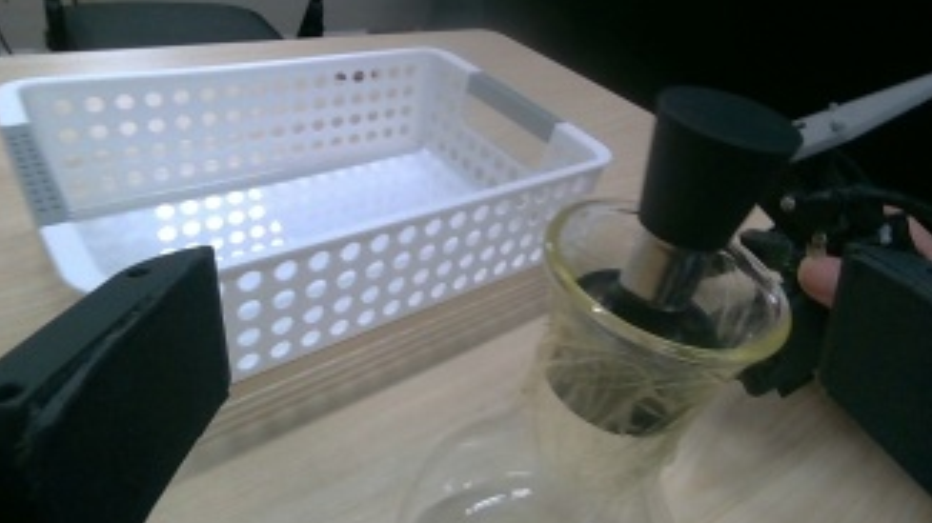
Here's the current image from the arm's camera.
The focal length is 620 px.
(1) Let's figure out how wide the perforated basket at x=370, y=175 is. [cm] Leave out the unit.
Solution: 24.7
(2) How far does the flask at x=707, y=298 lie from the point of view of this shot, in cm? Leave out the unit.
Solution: 13.1
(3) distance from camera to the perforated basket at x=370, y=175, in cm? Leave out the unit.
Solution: 41.9
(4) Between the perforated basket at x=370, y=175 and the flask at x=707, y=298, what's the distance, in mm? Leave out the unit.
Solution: 314
